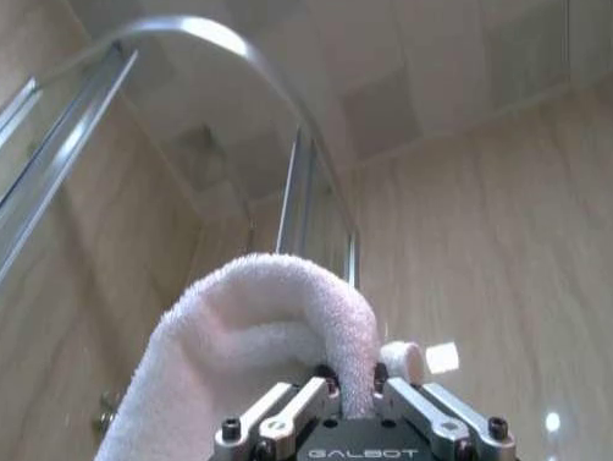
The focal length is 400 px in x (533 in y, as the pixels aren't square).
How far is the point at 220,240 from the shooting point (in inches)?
75.25

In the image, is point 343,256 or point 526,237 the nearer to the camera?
point 526,237

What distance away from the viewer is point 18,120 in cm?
127.0

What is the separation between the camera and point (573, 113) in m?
1.399

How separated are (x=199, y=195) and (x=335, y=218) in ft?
2.523

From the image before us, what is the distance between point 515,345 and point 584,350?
0.529 ft

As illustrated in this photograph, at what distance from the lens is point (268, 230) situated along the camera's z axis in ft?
5.830

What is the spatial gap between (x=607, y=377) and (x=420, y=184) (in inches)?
32.04

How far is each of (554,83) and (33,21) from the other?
1.901 meters

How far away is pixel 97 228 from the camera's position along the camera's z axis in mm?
1479

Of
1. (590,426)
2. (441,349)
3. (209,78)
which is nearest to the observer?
(590,426)

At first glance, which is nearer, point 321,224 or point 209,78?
point 321,224

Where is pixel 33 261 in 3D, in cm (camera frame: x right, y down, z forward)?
(-82.9, 7.0, 124.7)

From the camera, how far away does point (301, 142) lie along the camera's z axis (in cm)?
127.2

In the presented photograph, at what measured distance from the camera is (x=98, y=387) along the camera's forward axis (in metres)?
1.352

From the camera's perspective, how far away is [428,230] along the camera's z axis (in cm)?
141.6

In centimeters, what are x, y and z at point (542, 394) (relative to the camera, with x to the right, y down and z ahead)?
(59.9, 31.0, 95.6)
